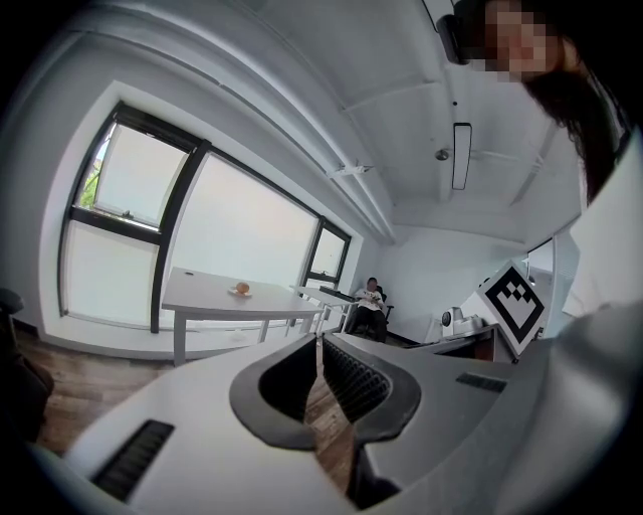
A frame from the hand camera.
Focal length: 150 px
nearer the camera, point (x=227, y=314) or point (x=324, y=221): point (x=227, y=314)
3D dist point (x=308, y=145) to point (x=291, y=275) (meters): 1.52
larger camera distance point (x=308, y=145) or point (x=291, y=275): point (x=291, y=275)
